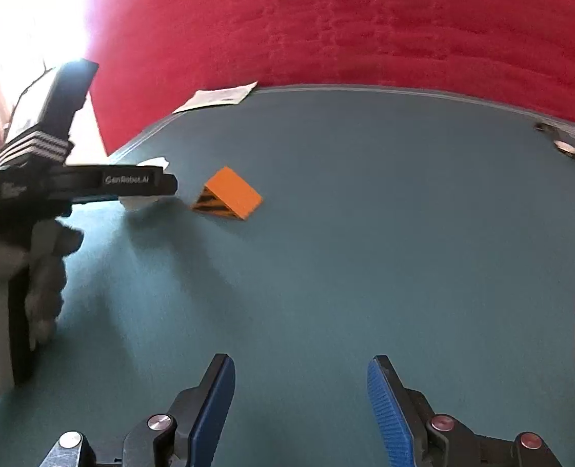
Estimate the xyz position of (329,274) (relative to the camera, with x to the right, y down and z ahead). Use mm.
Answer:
(25, 24, 186)

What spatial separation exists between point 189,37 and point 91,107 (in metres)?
0.448

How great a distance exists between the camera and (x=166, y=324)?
175 millimetres

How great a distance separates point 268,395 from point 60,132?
0.188 m

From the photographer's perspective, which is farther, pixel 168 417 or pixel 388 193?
pixel 388 193

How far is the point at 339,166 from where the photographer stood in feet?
0.948

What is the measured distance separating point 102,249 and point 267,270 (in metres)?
0.164

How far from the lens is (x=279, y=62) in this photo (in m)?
0.551

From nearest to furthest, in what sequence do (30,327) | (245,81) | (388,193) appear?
(30,327) → (388,193) → (245,81)

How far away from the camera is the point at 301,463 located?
0.105 meters

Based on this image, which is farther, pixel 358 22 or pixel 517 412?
pixel 358 22

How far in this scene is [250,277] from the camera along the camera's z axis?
0.195 m

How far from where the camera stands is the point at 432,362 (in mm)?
130

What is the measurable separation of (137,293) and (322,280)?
12.7 centimetres

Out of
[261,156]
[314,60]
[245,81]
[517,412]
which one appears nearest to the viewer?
[517,412]

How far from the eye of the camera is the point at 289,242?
0.704 ft

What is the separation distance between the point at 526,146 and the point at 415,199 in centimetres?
21.4

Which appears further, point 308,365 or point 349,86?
point 349,86

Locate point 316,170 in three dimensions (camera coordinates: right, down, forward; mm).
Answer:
(26, -58, 287)

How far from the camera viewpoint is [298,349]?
14.9 centimetres

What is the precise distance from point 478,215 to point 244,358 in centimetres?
19.3

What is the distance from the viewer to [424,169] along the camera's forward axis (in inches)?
10.53

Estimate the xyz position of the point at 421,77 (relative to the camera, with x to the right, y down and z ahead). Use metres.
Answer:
(0.226, -0.280, 0.470)
